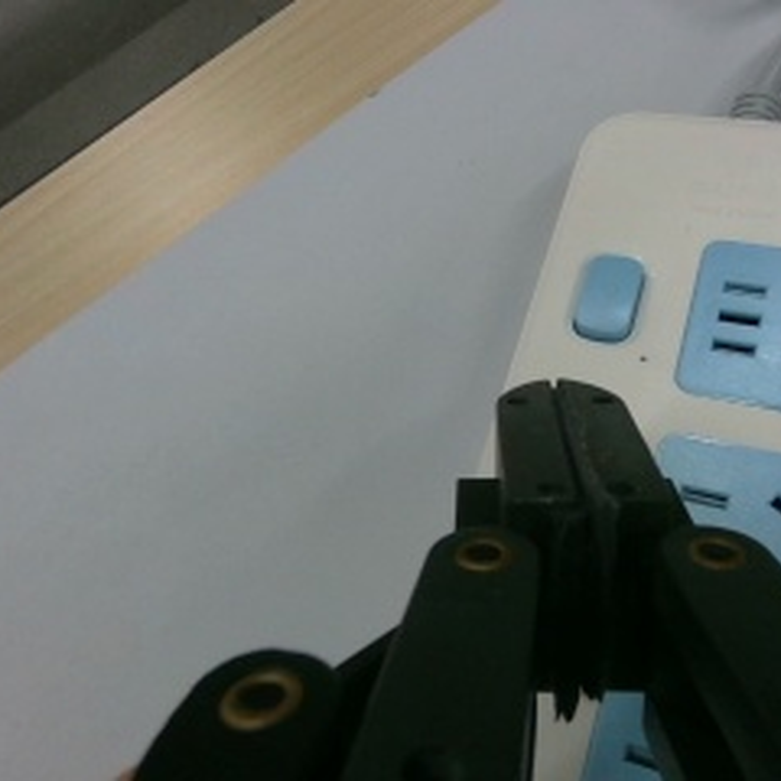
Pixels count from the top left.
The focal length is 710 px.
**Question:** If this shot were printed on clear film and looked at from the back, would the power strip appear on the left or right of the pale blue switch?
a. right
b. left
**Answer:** b.

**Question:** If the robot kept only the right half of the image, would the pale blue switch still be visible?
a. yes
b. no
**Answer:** a.

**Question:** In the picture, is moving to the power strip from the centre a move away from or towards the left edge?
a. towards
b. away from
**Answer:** b.

